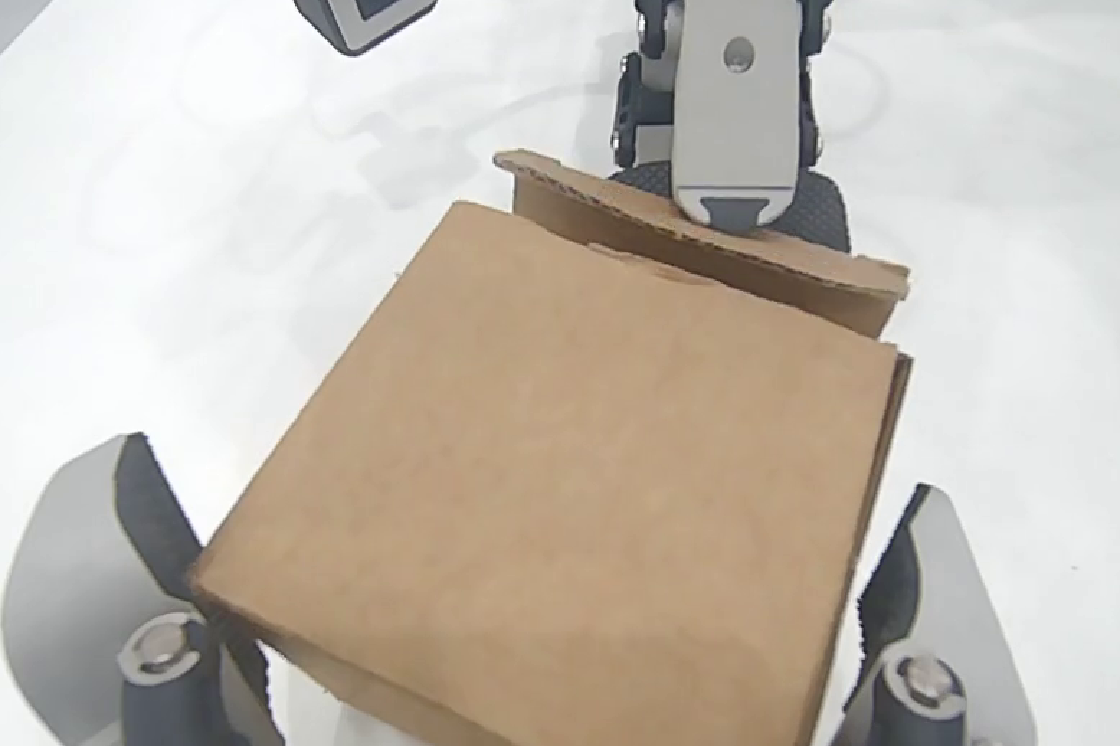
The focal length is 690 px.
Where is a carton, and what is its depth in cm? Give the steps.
Location: (601, 465)
Endpoints: (300, 412), (852, 580)
Size in pixels = sqrt((852 - 300)^2 + (580 - 412)^2) = 577 px
Actual size: about 8.4 cm
Distance = focal length * actual size / size in pixels = 690 * 8.4 / 577 = 10.0 cm
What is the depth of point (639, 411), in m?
0.106
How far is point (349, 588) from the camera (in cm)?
9.3
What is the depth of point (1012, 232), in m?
0.240
